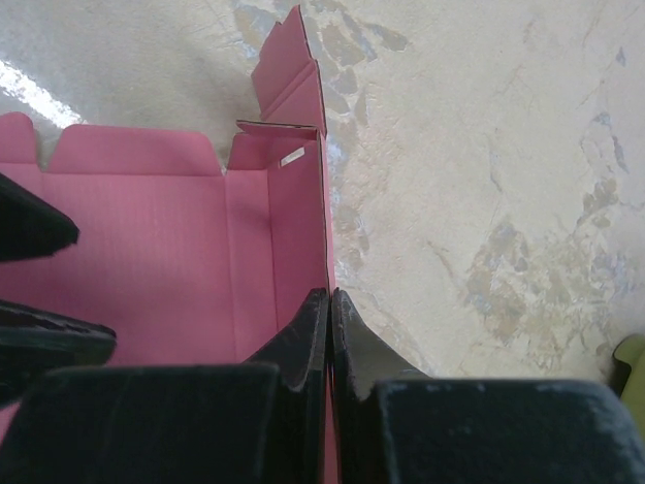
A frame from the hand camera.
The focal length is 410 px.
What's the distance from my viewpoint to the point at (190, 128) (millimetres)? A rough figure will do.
210
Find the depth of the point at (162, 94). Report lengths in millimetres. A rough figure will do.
204
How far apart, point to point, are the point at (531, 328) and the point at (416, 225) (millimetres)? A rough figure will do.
146
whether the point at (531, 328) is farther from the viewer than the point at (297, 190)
yes
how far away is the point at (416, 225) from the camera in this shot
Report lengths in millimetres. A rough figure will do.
273
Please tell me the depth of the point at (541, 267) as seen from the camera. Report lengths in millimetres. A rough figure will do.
332
